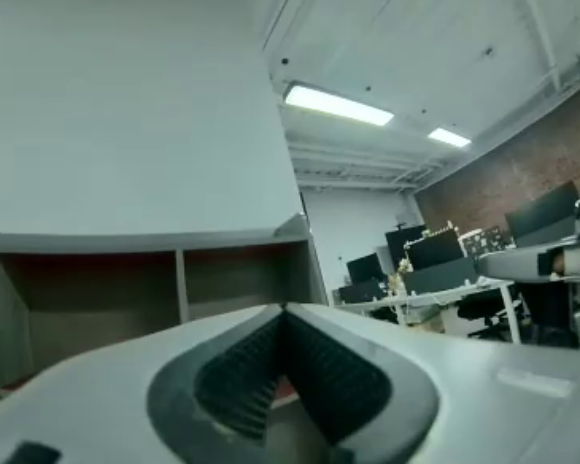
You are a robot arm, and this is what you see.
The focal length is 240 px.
**Question:** depth from camera for the spot at pixel (255, 218)
Report lengths in m.
**Answer:** 0.59 metres.

**Question:** Please report the distance between the lens and the spot at pixel (433, 107). Report lengths in m.
**Answer:** 2.66 metres.

**Question:** depth from camera for the spot at pixel (208, 270)
Report lengths in m.
**Answer:** 0.49 metres.

